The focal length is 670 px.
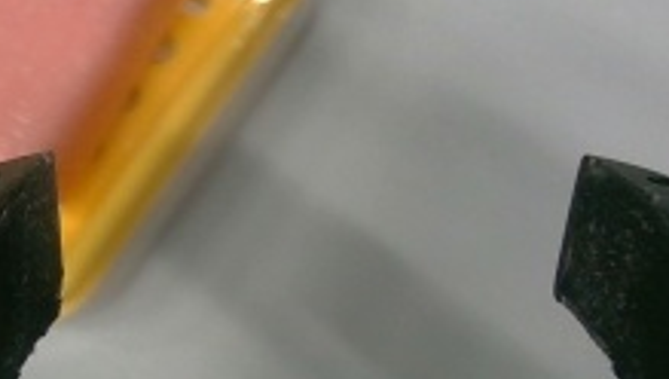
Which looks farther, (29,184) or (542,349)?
(542,349)

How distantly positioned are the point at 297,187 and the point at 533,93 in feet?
0.235

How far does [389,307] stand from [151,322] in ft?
0.210

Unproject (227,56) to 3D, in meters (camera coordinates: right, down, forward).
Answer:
(-0.026, -0.032, 0.155)

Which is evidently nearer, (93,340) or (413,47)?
(93,340)

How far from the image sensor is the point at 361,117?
19.2 cm

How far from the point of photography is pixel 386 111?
19.2 cm

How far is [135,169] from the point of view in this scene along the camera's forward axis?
0.148m

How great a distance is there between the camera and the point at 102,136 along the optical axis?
0.157m

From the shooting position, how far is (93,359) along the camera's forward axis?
6.87 inches

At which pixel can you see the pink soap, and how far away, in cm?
[32,29], 14.9 cm

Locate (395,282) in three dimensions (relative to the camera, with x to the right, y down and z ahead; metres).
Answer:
(0.016, 0.025, 0.183)

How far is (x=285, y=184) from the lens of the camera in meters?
0.186

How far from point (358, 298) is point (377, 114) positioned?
0.170 ft

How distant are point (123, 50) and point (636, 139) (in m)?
0.140

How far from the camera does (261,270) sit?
18.1cm

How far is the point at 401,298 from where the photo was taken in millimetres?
182

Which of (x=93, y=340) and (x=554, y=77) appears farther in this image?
(x=554, y=77)
